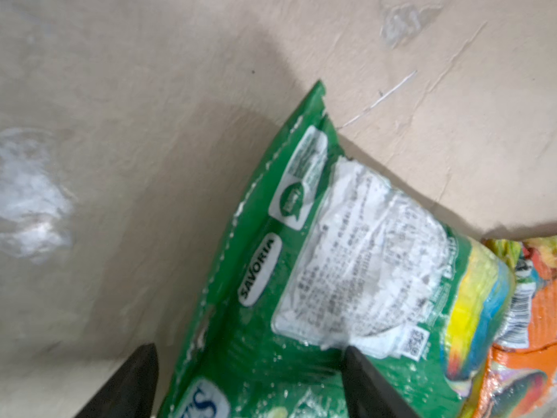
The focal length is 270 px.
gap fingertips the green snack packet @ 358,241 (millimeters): 55
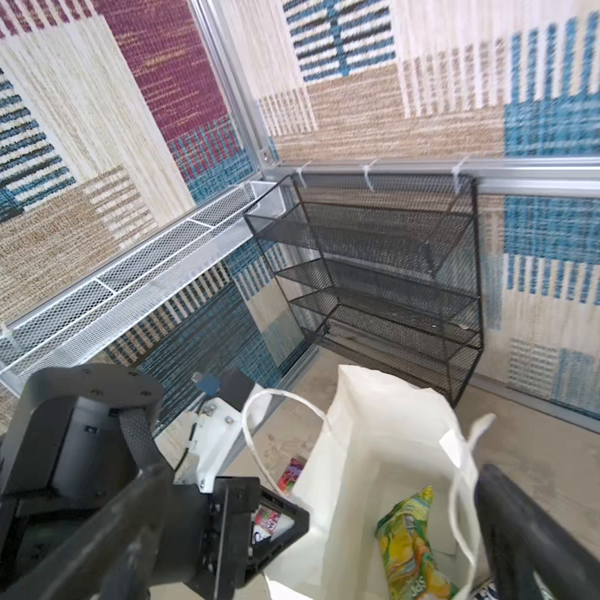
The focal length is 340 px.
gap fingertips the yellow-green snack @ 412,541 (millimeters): 407
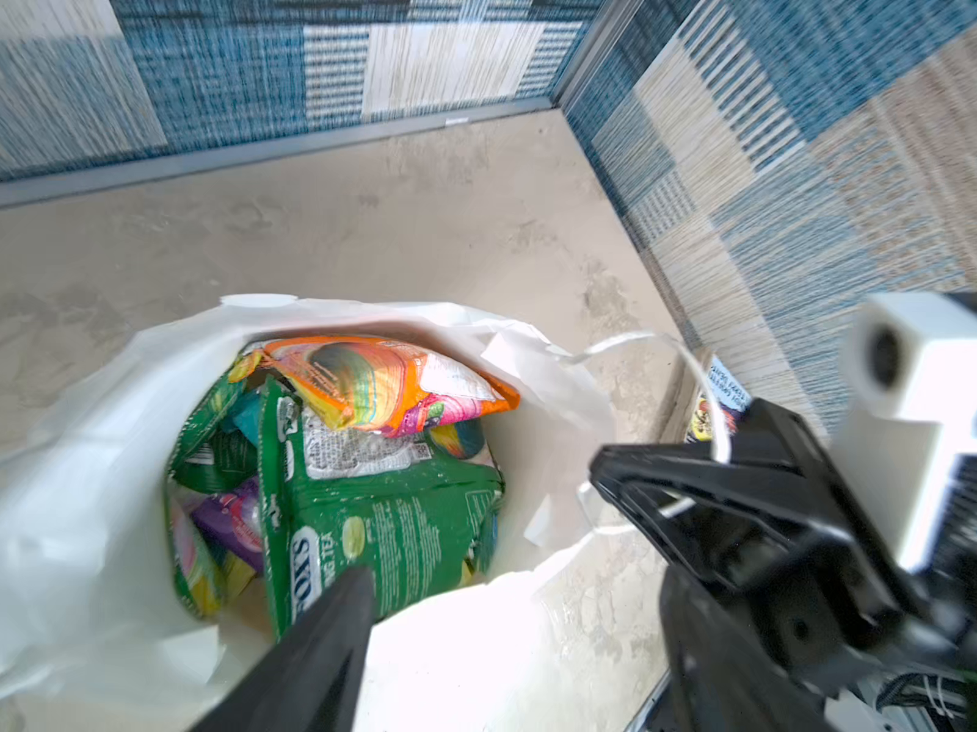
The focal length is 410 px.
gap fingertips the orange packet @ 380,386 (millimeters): 142
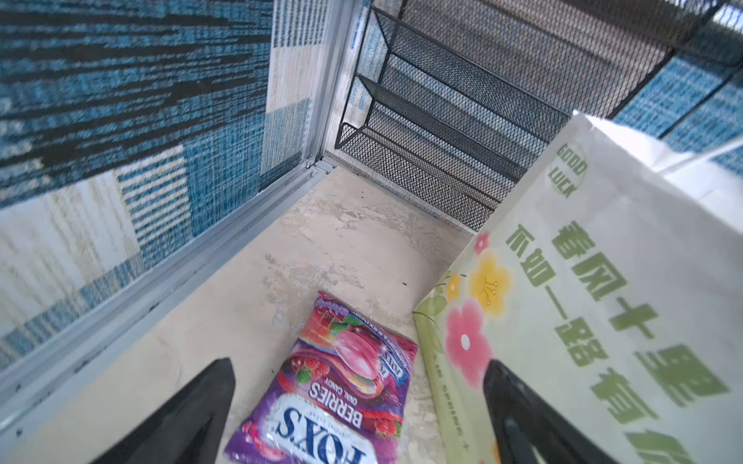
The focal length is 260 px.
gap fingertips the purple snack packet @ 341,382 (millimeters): 172
